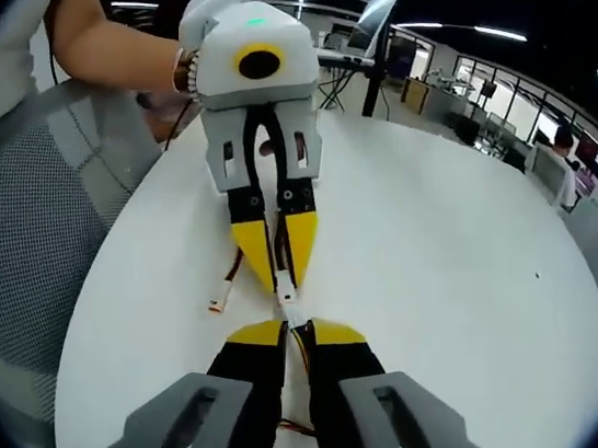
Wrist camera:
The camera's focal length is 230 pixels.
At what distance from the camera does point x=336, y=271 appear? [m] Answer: The depth is 0.197 m.
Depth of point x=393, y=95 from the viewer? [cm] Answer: The depth is 460.3 cm.
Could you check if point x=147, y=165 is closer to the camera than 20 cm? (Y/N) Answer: N.
